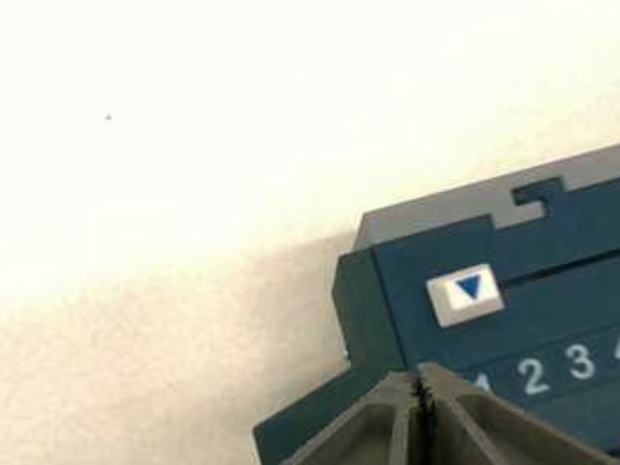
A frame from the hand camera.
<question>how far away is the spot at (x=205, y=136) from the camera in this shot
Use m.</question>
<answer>about 0.329 m</answer>
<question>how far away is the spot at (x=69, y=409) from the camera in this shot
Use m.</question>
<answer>about 0.306 m</answer>
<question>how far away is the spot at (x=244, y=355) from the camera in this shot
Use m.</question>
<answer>about 0.310 m</answer>
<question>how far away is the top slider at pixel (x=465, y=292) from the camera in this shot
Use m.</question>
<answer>about 0.223 m</answer>
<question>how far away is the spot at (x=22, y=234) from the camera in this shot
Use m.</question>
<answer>about 0.321 m</answer>
